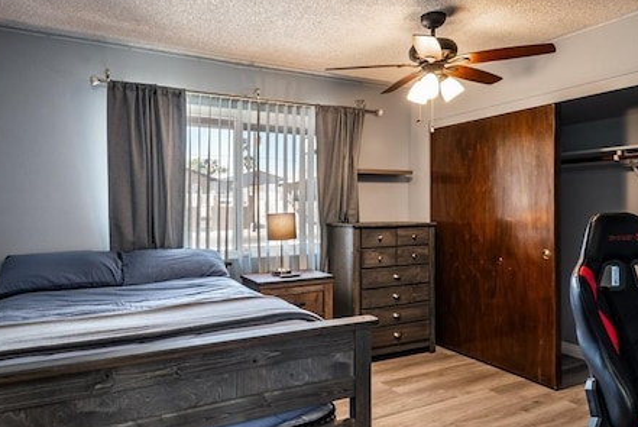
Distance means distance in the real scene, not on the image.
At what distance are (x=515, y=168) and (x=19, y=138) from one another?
3640 mm

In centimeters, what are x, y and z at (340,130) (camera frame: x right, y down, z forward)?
(21, -78, 425)

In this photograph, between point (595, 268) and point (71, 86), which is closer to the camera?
point (595, 268)

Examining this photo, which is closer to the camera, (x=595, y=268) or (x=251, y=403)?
(x=251, y=403)

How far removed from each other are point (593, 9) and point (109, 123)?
3422 millimetres

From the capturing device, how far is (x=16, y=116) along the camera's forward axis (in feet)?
10.6

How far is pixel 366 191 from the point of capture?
4.60m

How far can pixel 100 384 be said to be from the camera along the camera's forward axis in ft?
4.10

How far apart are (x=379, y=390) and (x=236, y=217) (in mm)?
1801

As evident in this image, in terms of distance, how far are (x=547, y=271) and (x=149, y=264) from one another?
9.31ft

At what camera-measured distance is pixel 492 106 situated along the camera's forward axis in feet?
12.4

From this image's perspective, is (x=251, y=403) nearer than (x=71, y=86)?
Yes

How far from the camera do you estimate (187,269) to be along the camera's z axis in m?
3.23

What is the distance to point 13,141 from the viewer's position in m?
3.22

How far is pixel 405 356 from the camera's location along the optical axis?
3926mm

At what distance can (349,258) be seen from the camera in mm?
3849

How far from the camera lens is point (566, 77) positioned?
3.22m

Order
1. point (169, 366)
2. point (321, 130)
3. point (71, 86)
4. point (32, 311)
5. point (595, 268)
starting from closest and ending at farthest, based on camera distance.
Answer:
point (169, 366) → point (595, 268) → point (32, 311) → point (71, 86) → point (321, 130)

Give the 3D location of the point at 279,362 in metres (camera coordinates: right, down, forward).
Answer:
(-0.13, 0.50, 1.50)

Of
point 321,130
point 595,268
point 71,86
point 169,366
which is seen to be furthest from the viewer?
point 321,130

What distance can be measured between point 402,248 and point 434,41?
1.91 meters

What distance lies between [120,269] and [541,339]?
3.04 m

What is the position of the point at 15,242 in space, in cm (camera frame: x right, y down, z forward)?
(-213, 21, 321)
